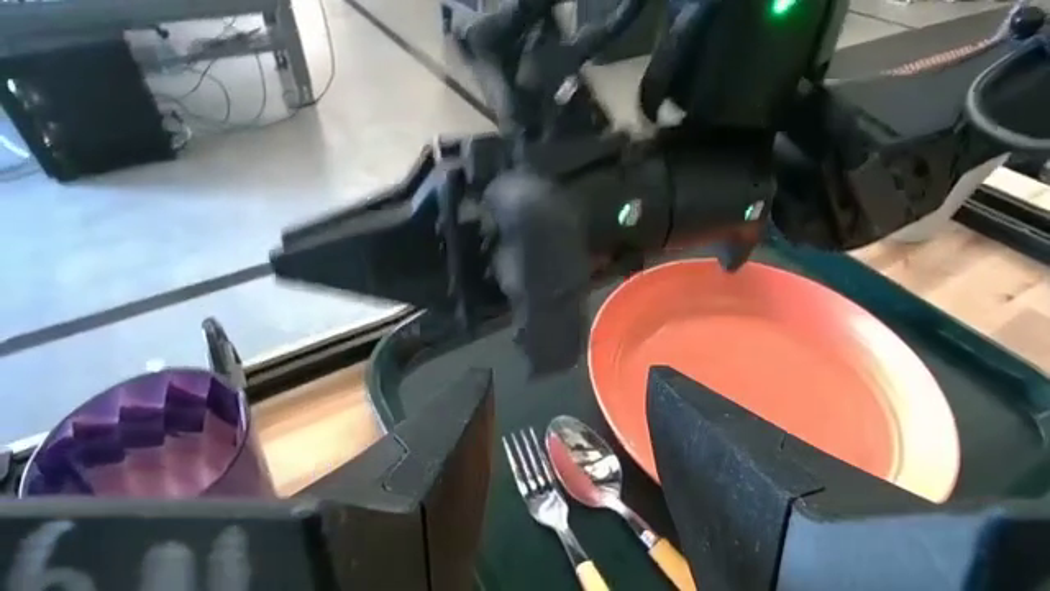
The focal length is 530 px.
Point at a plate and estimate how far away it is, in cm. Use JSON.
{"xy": [752, 329], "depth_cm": 45.2}
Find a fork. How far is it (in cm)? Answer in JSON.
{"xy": [527, 457], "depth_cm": 36.2}
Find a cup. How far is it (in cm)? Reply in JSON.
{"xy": [155, 442], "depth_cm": 27.1}
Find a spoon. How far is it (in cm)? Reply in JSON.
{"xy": [588, 470], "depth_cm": 35.0}
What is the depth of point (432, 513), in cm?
6.0
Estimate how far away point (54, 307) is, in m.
1.650
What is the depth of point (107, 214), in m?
2.044
